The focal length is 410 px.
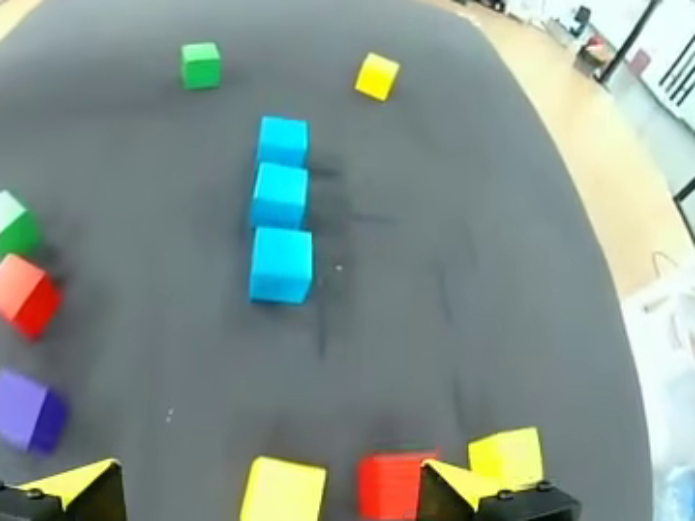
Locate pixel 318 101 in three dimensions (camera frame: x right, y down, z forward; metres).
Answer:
(-0.021, -0.141, 0.343)

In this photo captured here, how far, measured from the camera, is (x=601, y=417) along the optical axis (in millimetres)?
259

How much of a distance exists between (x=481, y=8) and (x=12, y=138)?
4.37 meters

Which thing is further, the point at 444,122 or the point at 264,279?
the point at 444,122

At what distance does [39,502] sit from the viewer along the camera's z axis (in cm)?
5.0

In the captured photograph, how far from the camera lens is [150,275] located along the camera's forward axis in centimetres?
21.3

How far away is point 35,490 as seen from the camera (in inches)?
2.15

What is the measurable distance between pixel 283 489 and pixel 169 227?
166 mm

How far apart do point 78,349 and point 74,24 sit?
0.41 meters

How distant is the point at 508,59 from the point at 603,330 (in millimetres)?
3112

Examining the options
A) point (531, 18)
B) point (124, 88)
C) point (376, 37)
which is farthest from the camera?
point (531, 18)

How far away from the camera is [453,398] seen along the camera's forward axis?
0.23 metres

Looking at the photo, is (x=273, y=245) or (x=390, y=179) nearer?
(x=273, y=245)

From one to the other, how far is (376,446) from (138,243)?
0.18 meters

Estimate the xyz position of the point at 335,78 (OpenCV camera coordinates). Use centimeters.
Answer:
(-0.6, -17.9, 37.4)

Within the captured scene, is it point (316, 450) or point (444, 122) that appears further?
point (444, 122)

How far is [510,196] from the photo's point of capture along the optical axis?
1.158 feet

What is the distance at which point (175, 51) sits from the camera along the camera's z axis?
0.34 m

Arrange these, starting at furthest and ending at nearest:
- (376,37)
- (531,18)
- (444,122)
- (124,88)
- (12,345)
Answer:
(531,18) → (376,37) → (444,122) → (124,88) → (12,345)

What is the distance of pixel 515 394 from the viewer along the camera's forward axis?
24.4cm

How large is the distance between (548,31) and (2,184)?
535.6 centimetres

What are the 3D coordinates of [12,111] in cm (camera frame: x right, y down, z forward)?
(-28.0, -14.8, 25.2)

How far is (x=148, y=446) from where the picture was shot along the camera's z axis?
0.541 feet
